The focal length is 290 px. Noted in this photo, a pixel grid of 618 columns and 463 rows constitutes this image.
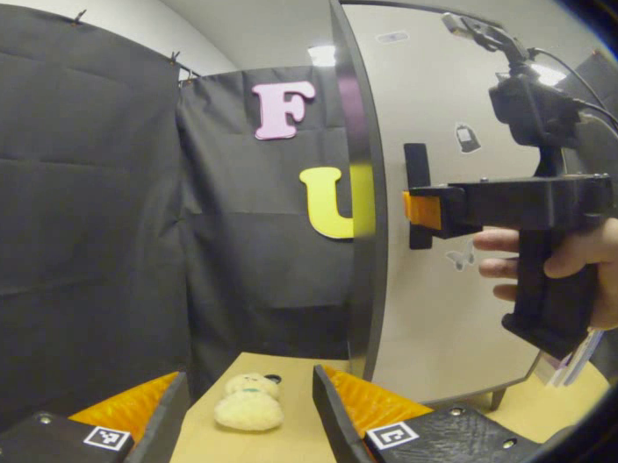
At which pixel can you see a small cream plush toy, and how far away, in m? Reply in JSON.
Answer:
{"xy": [249, 403], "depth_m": 0.619}

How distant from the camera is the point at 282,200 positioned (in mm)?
1455

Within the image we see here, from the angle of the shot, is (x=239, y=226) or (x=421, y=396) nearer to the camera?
(x=421, y=396)

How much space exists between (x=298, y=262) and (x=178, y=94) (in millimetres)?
1423

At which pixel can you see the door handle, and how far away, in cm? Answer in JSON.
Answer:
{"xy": [416, 165], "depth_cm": 42.7}

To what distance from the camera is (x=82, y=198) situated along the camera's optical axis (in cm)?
84.1

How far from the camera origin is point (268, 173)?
147.8cm

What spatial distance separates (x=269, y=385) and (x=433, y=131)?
855 mm

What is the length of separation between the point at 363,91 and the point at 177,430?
0.549m

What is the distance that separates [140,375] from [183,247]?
815 mm

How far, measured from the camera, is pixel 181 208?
1.416m

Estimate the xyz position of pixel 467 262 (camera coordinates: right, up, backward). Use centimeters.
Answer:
(27.8, -6.0, -43.0)

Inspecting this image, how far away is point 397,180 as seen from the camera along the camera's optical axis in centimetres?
43.8

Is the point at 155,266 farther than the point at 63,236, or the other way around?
the point at 155,266

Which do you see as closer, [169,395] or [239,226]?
[169,395]

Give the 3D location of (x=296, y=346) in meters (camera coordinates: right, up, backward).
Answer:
(-0.039, -0.689, -1.375)

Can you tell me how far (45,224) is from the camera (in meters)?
0.679

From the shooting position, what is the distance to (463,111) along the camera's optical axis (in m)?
0.409

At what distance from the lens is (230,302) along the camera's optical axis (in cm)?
138.7
